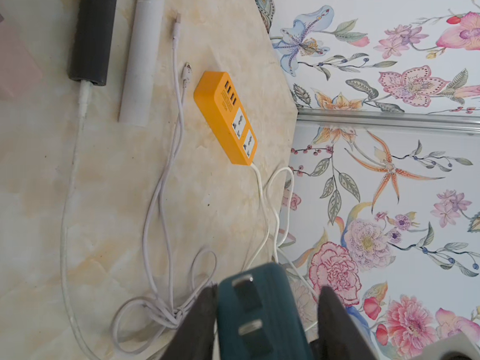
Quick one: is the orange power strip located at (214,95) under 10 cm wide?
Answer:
Yes.
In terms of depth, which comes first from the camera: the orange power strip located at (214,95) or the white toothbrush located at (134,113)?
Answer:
The white toothbrush.
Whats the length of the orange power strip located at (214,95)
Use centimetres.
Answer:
Approx. 15.4 cm.
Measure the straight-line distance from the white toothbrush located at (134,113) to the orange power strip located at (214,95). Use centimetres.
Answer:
Approx. 11.7 cm.
